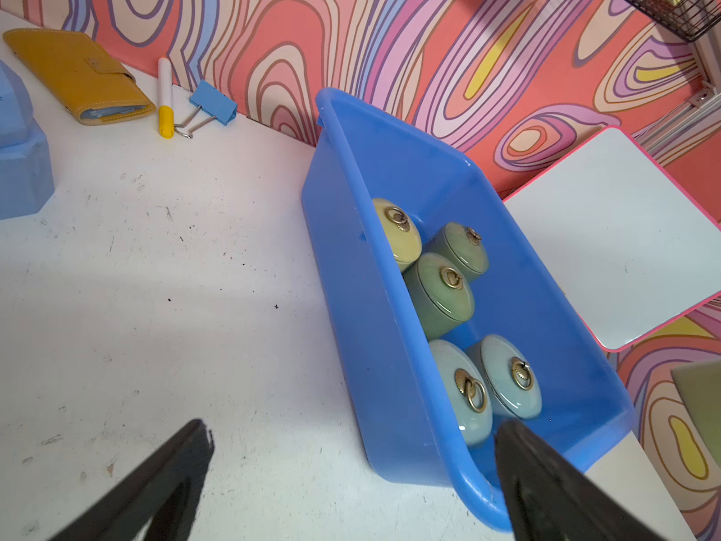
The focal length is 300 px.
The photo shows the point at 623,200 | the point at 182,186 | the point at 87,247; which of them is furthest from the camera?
the point at 623,200

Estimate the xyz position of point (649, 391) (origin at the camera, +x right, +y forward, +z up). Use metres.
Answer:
(0.590, 0.640, -0.230)

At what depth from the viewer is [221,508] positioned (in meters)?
0.197

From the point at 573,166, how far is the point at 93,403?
823 mm

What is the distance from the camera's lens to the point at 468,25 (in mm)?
455

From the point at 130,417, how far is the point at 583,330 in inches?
17.80

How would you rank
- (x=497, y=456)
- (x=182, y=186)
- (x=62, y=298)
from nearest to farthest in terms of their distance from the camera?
(x=497, y=456)
(x=62, y=298)
(x=182, y=186)

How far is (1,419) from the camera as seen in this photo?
0.536 ft

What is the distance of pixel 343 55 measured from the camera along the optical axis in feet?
1.455

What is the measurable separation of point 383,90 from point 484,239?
11.03 inches

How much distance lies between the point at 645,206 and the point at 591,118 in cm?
19.8

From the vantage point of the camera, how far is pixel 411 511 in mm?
268

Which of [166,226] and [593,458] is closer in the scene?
[593,458]

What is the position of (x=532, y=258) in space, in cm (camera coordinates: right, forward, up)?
(23.3, 41.9, 1.6)

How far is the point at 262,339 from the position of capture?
0.897ft

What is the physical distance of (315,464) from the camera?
0.244 meters

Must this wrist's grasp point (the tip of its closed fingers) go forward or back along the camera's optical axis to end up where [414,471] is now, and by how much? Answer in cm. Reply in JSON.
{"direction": "forward", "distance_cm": 11.8}

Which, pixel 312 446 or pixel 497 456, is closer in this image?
pixel 497 456

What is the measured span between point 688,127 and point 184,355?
977mm

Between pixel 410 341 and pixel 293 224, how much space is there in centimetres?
23.3

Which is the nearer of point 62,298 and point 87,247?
point 62,298

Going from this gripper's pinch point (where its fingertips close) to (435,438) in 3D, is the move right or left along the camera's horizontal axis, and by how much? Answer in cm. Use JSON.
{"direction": "right", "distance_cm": 4.4}

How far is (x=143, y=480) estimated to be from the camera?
2.75 inches

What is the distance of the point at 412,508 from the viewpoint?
26.9 cm

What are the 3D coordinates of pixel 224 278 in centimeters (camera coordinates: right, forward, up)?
(-13.0, 28.4, -0.7)

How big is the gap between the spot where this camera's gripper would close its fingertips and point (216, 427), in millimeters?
170

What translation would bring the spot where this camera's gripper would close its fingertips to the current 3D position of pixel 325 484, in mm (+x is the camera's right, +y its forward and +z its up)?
(-26, 144, -109)
